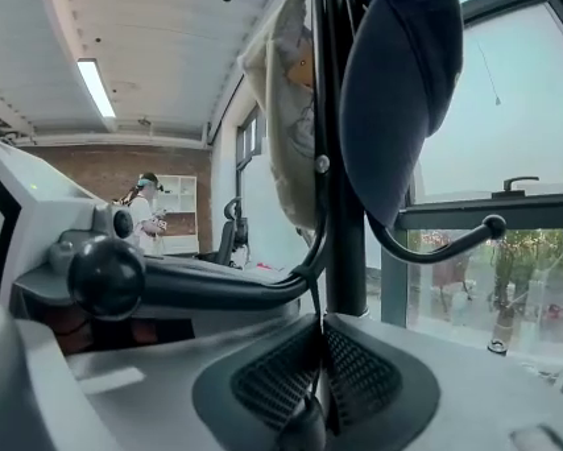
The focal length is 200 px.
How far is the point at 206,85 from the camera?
2.286 m

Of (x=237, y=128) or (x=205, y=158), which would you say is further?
(x=205, y=158)

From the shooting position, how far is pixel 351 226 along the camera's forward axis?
0.414ft

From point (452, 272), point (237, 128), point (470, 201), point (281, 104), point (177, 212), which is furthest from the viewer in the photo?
point (177, 212)

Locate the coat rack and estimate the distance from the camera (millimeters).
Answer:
[347,227], 126 millimeters

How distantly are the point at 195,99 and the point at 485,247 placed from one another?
11.418ft

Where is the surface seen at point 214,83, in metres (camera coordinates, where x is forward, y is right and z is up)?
(2.285, -0.958, 1.825)

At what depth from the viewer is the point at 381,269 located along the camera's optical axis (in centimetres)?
79.9

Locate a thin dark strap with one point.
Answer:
(313, 288)

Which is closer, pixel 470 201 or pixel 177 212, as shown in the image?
pixel 470 201

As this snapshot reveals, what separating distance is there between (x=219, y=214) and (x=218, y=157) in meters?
0.894

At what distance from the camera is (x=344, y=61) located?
111 millimetres

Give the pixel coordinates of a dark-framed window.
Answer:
(525, 199)

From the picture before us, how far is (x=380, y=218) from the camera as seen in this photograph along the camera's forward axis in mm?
103

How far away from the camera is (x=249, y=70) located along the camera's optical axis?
13.1 centimetres

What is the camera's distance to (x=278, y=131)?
0.365 ft

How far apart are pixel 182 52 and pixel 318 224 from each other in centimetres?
262.0

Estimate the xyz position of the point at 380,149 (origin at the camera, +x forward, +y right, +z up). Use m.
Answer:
(0.085, 0.047, 0.037)

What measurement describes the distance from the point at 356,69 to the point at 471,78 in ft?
2.845

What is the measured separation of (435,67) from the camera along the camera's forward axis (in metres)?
0.067
